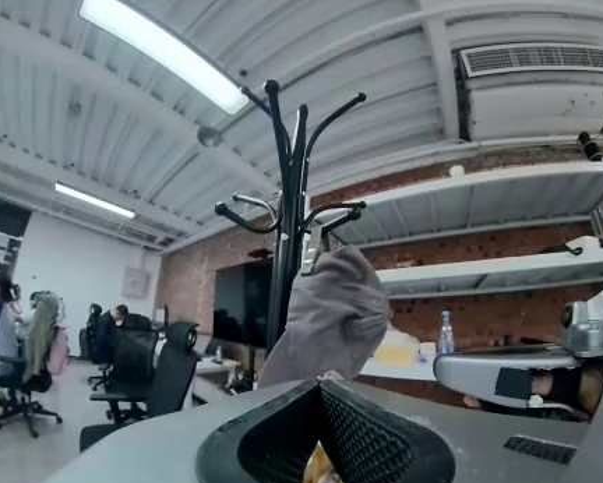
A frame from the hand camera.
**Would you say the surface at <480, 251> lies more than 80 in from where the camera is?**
nope

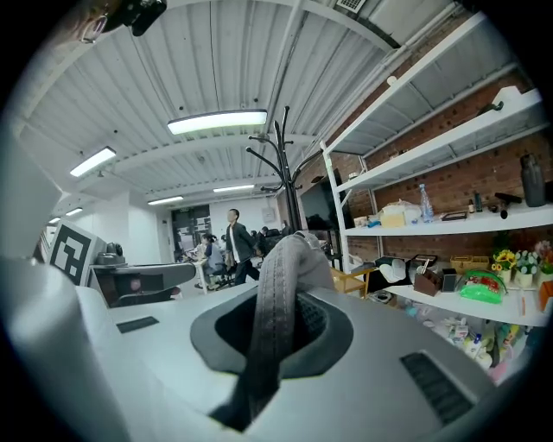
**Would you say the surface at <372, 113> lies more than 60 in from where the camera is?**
nope

